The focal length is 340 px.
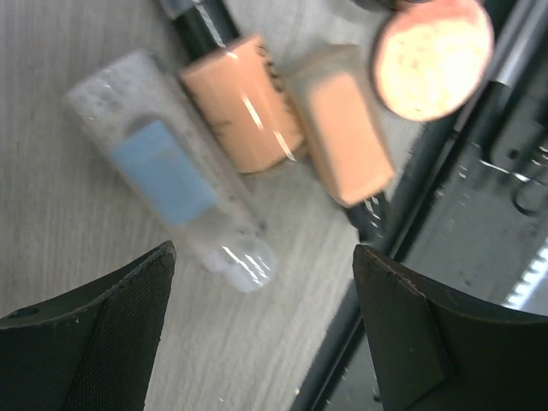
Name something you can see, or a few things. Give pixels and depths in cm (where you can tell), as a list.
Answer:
- clear bottle [163,163]
- peach disc [432,56]: 16.0 cm

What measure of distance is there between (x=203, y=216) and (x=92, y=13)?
9.4 cm

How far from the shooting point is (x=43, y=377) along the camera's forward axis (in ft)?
0.202

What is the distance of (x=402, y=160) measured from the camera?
0.194m

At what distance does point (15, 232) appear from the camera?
166mm

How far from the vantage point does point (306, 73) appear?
0.139 metres

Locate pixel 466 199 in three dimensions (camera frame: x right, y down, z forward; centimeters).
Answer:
(12.3, -0.5, 21.4)

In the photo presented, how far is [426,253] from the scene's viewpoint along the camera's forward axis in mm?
227

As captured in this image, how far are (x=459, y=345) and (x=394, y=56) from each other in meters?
0.138

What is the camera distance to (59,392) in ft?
0.220

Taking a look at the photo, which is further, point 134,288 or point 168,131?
point 168,131

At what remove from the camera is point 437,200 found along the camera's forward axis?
0.695 feet

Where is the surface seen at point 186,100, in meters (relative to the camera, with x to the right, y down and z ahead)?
(-0.037, -0.045, 0.140)

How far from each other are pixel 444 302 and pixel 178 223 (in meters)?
0.103

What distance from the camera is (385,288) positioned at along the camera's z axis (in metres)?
0.110

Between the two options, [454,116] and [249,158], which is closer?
[249,158]

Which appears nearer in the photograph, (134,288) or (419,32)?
(134,288)

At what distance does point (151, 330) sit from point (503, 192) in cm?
22.3
